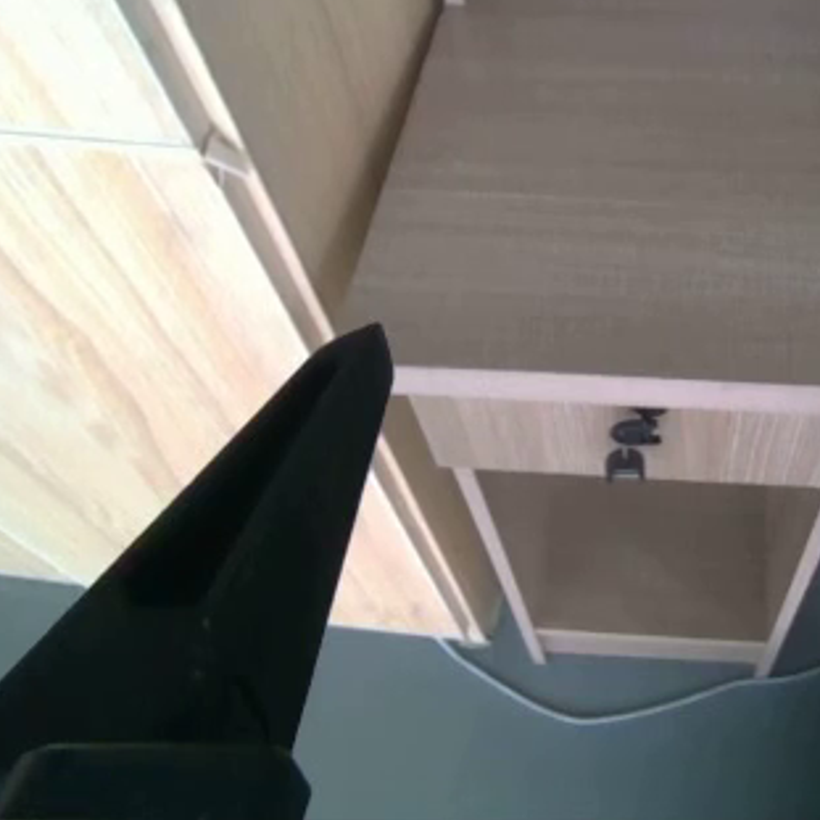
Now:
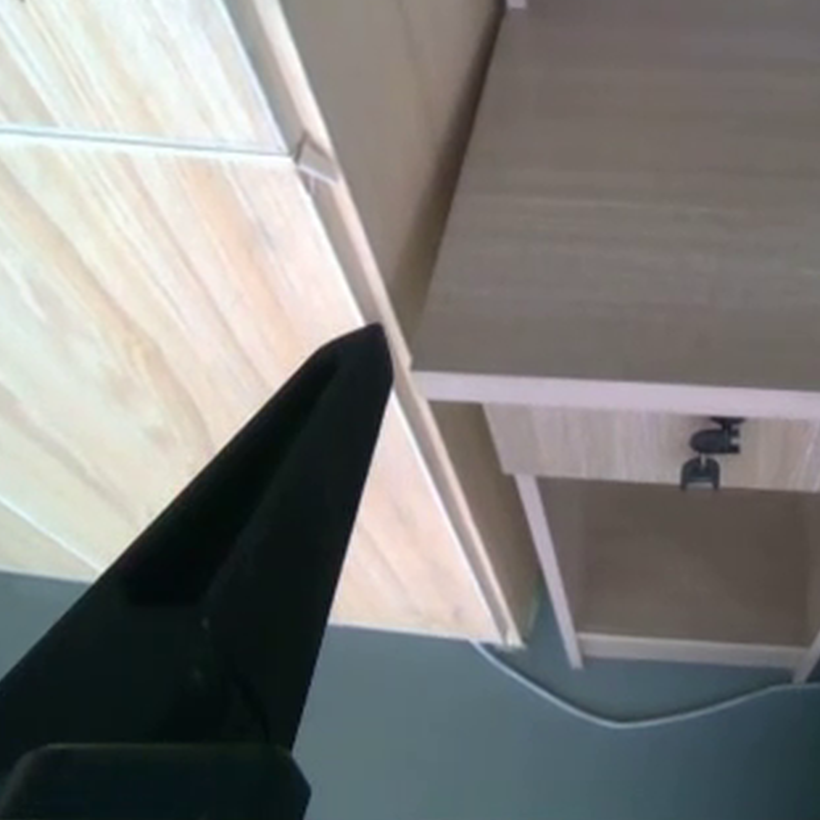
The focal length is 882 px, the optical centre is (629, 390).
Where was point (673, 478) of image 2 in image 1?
[600, 470]
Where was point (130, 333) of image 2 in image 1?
[60, 327]
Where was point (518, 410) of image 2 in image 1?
[443, 401]
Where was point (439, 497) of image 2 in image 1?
[381, 490]
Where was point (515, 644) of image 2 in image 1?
[477, 640]
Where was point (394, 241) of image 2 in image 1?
[320, 234]
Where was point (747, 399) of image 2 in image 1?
[673, 390]
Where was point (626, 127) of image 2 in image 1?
[555, 122]
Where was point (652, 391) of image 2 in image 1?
[566, 381]
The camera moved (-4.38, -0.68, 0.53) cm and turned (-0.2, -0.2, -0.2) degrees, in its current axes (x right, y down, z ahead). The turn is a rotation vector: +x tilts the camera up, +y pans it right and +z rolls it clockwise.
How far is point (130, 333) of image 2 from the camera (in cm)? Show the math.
Match in image 1: (60, 327)
Lens distortion: small
With the camera's turn undone = (60, 327) rotated by (0.2, 0.2, 0.2) degrees = (64, 322)
Disparity in x = 64 - 130 = -66 px
Pixels from centre = 64 - 629 = -565 px
Depth = (focal length · move right - pixels from centre · move ahead) / disparity = (882 · (-4.38) - (-565) · 0.53) / (-66) = (-3863.16 - (-299.45)) / (-66) = -3563.71 / (-66) = 54.0 cm
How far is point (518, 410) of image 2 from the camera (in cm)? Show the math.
Match in image 1: (443, 401)
Lens distortion: small
With the camera's turn undone = (443, 401) rotated by (0.2, 0.2, 0.2) degrees = (446, 397)
Disparity in x = 446 - 518 = -72 px
Pixels from centre = 446 - 629 = -183 px
Depth = (focal length · move right - pixels from centre · move ahead) / disparity = (882 · (-4.38) - (-183) · 0.53) / (-72) = (-3863.16 - (-96.99)) / (-72) = -3766.17 / (-72) = 52.3 cm
